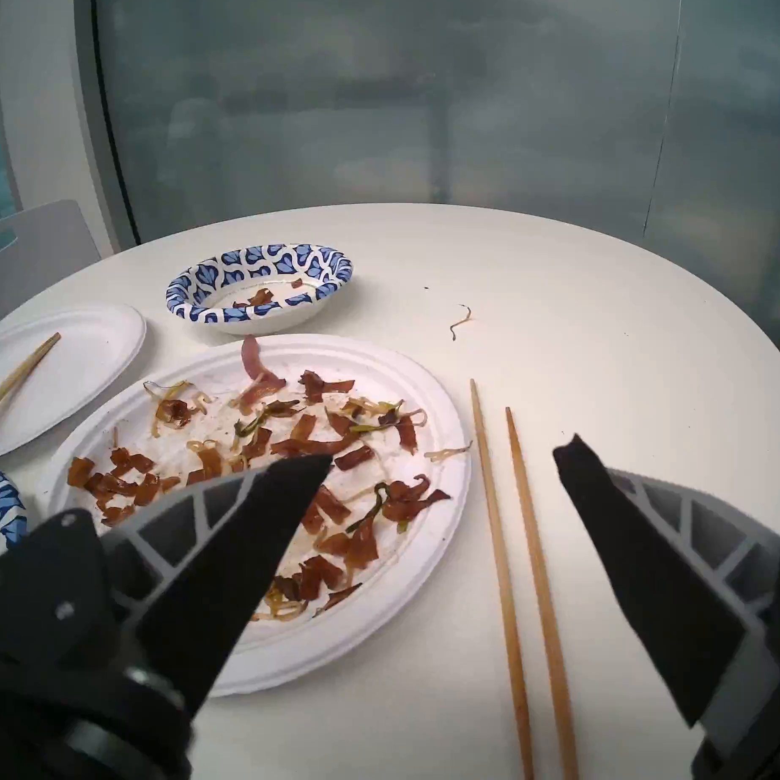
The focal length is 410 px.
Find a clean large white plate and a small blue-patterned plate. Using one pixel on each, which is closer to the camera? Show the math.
Clean large white plate: at (102, 338), depth ≈ 37.7 cm
Small blue-patterned plate: at (301, 277), depth ≈ 47.4 cm
Compare the depths: 37.7 < 47.4
Closer: clean large white plate
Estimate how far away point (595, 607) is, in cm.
17.3
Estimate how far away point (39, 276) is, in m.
0.808
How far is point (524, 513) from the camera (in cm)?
21.5
